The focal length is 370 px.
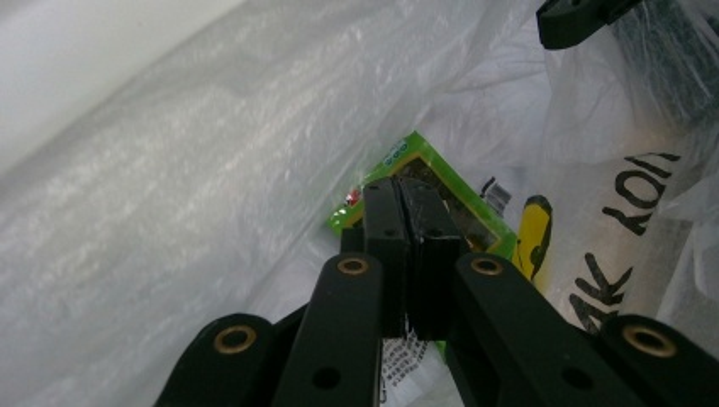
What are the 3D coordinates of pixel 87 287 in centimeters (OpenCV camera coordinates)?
(-15.2, 4.7, 20.4)

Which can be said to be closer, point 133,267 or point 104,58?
point 133,267

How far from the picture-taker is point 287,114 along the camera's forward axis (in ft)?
0.921

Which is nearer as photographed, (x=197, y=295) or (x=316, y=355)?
(x=316, y=355)

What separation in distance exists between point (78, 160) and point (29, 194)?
0.031 meters

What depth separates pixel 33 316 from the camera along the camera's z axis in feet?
0.632

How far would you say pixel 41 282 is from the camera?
0.198 meters

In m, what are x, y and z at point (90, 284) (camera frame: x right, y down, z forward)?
(-0.151, 0.045, 0.205)

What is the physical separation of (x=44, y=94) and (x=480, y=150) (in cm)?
32.1

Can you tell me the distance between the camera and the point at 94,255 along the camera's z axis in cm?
21.0

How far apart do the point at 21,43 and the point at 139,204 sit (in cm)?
13.3

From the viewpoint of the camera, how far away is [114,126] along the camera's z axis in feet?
0.779

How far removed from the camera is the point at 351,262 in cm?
7.7

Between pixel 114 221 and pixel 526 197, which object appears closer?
pixel 114 221

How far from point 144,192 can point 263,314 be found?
0.107 m

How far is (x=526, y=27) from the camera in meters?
0.398

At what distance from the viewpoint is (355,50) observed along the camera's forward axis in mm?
322

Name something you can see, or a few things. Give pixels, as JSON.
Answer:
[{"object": "green packet", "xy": [441, 182]}]
